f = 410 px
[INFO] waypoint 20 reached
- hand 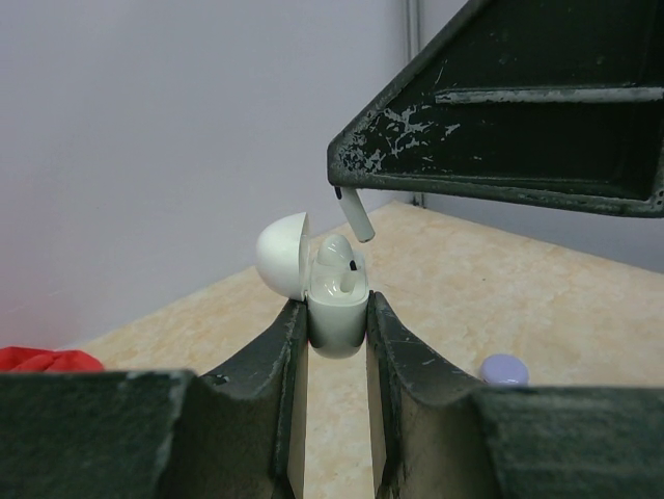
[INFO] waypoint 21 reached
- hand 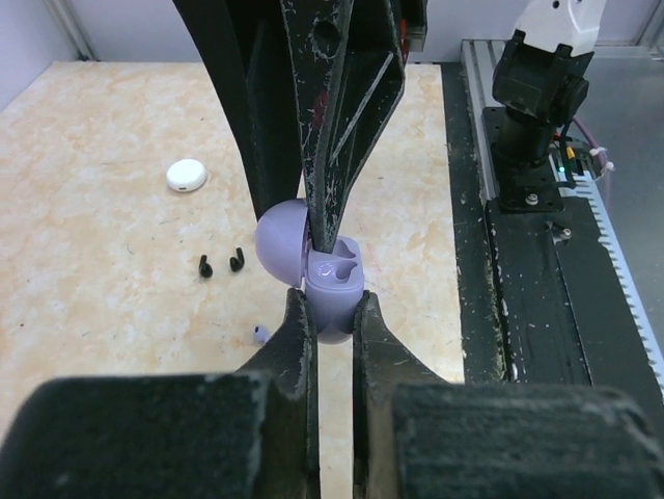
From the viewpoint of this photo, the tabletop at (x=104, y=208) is 499 millimetres away.
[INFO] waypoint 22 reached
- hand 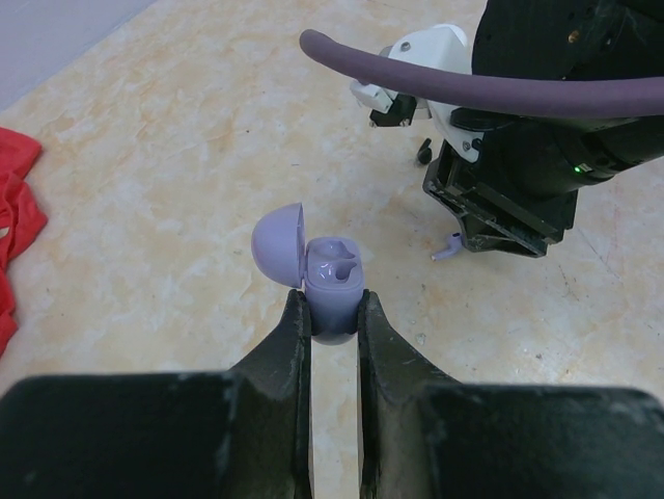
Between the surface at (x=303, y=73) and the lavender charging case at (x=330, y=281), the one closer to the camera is the lavender charging case at (x=330, y=281).
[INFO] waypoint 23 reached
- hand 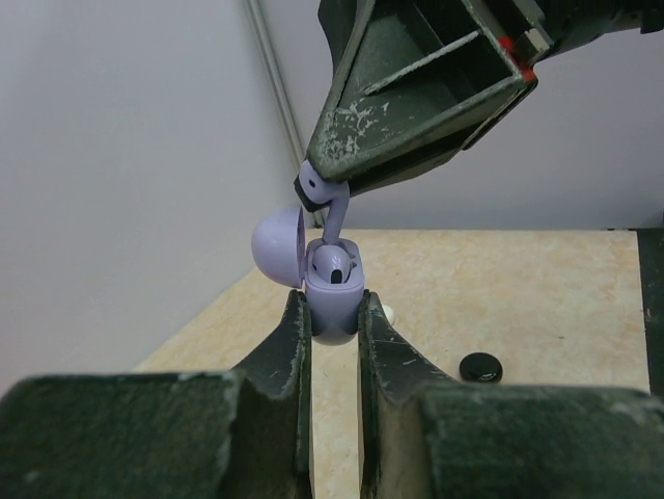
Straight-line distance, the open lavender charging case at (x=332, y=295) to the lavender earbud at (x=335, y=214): 30 millimetres.
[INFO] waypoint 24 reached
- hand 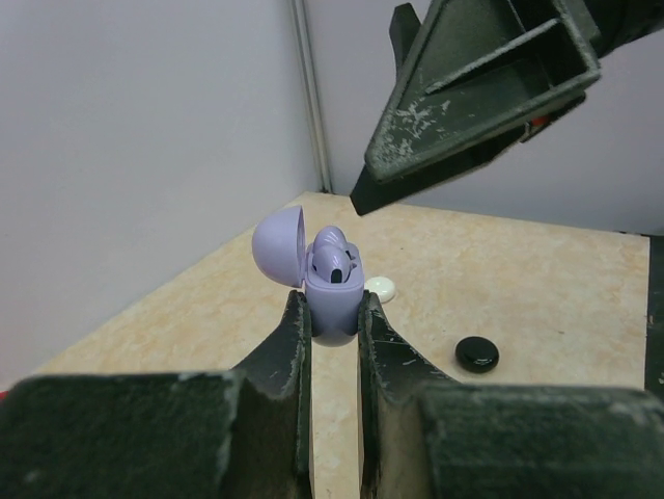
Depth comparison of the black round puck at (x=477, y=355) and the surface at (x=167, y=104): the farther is the surface at (x=167, y=104).
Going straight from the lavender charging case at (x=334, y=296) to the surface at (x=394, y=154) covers 51 millimetres.
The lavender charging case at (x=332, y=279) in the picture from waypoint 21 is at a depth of 135 millimetres.
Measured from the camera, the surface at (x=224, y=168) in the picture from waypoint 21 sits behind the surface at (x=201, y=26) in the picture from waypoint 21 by 417 millimetres.
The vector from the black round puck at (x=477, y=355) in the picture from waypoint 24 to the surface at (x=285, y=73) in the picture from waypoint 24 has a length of 712 millimetres.
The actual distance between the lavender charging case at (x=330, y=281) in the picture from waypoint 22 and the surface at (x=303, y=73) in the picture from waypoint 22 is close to 391 millimetres.
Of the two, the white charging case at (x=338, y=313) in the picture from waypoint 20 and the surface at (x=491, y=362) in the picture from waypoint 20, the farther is the surface at (x=491, y=362) in the picture from waypoint 20.
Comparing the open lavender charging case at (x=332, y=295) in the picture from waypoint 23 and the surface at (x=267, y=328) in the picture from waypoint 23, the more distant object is the surface at (x=267, y=328) in the picture from waypoint 23.
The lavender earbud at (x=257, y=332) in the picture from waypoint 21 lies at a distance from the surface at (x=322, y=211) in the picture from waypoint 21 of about 256 millimetres.
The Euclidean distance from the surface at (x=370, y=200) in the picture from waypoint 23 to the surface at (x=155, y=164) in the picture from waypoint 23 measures 481 millimetres.
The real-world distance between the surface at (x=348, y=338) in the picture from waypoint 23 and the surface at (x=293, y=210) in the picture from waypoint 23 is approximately 48 millimetres.
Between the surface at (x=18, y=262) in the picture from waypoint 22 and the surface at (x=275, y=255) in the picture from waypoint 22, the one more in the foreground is the surface at (x=275, y=255) in the picture from waypoint 22.
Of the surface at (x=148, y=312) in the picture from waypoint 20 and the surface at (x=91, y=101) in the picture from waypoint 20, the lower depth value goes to the surface at (x=91, y=101) in the picture from waypoint 20.
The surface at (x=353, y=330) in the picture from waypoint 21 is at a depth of 117 millimetres.
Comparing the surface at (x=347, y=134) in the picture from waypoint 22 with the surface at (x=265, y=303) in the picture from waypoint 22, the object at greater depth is the surface at (x=347, y=134) in the picture from waypoint 22.
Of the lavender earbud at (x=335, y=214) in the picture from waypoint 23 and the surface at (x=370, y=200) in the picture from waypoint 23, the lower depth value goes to the lavender earbud at (x=335, y=214) in the picture from waypoint 23.
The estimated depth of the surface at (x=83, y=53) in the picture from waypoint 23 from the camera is 595 millimetres.
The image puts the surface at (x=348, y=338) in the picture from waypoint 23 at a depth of 139 millimetres.
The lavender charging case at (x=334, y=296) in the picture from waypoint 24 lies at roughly 129 millimetres from the camera.
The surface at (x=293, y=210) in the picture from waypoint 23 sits 141 millimetres from the camera.
